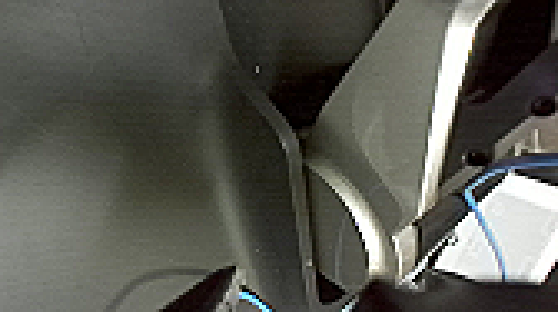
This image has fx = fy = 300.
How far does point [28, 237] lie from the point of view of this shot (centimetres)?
14.2
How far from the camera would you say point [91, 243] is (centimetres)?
16.0
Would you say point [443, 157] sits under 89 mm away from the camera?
No
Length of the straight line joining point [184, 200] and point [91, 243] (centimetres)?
5.4
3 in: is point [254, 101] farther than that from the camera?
Yes
